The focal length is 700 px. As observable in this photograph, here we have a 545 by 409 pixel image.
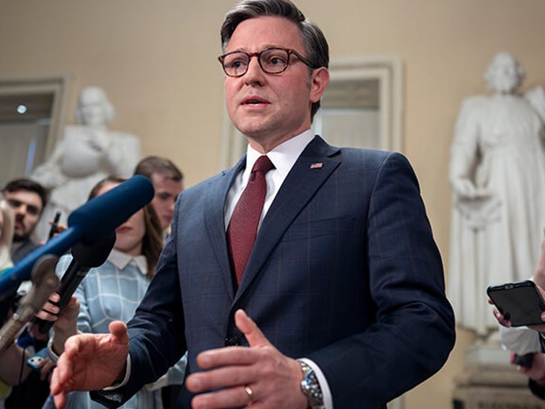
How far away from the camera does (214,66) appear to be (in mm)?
6897

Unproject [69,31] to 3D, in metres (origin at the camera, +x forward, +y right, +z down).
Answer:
(7.30, -2.12, -1.81)

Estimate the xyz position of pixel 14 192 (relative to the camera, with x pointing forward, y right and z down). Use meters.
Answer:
(4.11, -1.53, -0.07)

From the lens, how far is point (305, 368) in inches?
43.2

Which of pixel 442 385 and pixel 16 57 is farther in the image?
pixel 16 57

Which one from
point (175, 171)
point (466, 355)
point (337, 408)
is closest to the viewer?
point (337, 408)

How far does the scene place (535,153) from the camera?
18.3 ft

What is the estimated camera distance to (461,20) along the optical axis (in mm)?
6467

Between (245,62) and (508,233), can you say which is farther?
(508,233)

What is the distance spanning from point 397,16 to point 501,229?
7.84 feet

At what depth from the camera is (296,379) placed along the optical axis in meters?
1.05

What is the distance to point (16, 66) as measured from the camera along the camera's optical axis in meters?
7.31

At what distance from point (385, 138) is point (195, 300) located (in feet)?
16.4

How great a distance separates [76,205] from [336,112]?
8.80ft

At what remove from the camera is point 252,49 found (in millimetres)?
1622

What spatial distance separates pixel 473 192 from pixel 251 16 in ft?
13.6

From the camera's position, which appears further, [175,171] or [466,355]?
[466,355]

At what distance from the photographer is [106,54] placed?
7.16 m

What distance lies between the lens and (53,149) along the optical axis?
6.89m

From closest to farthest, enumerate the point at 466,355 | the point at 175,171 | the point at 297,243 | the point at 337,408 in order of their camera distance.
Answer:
the point at 337,408, the point at 297,243, the point at 175,171, the point at 466,355

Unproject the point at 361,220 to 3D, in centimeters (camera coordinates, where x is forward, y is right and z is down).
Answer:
(144, 18, 3)

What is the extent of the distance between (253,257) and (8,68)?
6.70 metres

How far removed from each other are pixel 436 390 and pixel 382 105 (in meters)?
2.55
